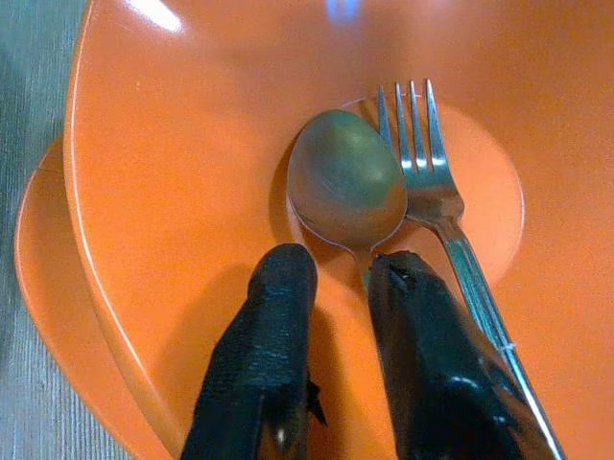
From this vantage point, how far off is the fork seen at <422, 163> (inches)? 5.7in
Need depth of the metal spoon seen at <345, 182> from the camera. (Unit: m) 0.124m
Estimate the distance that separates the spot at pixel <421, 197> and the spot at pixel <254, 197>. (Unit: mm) 59mm
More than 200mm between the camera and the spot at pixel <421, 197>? No
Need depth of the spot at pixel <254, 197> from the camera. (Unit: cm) 12.7cm
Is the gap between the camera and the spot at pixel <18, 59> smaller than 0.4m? Yes
